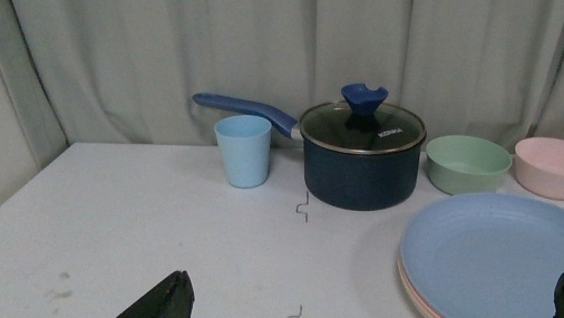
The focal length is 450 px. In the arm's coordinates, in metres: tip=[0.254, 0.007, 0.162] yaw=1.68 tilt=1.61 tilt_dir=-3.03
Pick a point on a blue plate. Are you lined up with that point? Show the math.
Blue plate: at (484, 256)
Where the gripper would land if it went straight down: below the picture
Offset right in the picture ≈ 0.176 m
Offset up in the picture ≈ 0.315 m
Picture right, in the arm's axes = (cos(yaw), sin(yaw)) = (cos(1.68), sin(1.68)) = (-0.109, 0.994)
Picture up, in the arm's axes = (-sin(yaw), cos(yaw)) = (-0.994, -0.109)
Move = offset right × picture right + offset up × picture up = 0.176 × (-0.109, 0.994) + 0.315 × (-0.994, -0.109) = (-0.332, 0.141) m
Target = tip + move = (0.254, 0.007) + (-0.332, 0.141) = (-0.078, 0.148) m
Distance to move = √((-0.332)² + 0.141²) = 0.361 m
Lined up (within 0.02 m)? 0.361 ≥ 0.02, so no
